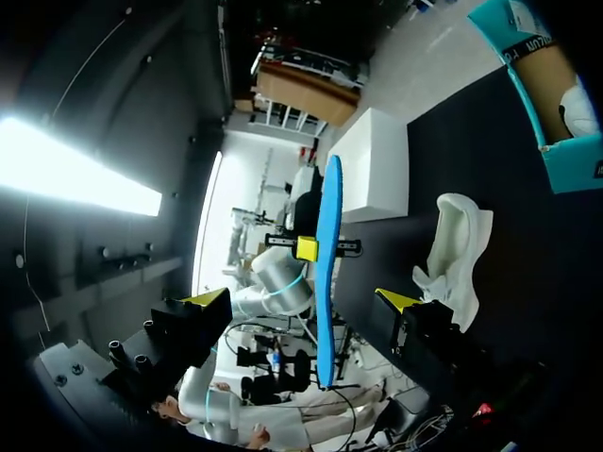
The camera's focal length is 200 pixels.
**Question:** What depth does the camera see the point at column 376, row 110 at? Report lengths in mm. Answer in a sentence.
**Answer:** Measured from the camera, the point at column 376, row 110 is 485 mm away.

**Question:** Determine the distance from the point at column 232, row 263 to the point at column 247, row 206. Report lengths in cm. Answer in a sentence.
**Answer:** Measured point to point, the point at column 232, row 263 and the point at column 247, row 206 are 340 cm apart.

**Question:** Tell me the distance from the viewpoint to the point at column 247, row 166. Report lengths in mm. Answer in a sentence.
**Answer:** In this image, the depth of the point at column 247, row 166 is roughly 4753 mm.

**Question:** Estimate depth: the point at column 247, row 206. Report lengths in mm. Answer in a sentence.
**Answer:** In this image, the depth of the point at column 247, row 206 is roughly 4744 mm.

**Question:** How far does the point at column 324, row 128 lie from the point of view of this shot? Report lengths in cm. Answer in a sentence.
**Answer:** The range from the camera to the point at column 324, row 128 is 463 cm.

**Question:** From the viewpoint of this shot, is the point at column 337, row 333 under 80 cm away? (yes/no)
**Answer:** No.

